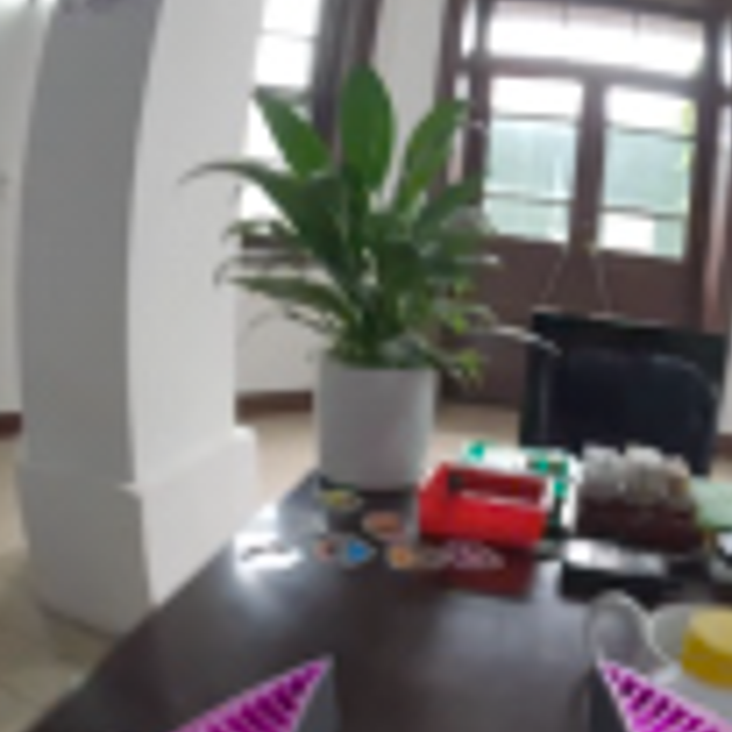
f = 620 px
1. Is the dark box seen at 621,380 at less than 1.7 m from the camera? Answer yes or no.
yes
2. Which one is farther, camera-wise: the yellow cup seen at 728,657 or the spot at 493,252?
the spot at 493,252
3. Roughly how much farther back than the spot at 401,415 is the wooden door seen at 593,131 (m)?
About 2.61 m further away.
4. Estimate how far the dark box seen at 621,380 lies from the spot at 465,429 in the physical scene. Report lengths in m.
roughly 2.15 m
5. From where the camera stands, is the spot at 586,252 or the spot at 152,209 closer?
The spot at 152,209 is the nearer one.
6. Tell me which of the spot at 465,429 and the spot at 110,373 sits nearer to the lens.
the spot at 110,373
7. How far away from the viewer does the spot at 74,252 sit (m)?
It's roughly 1.31 m from the lens.
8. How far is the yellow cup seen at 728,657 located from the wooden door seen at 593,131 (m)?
Just about 3.72 m.
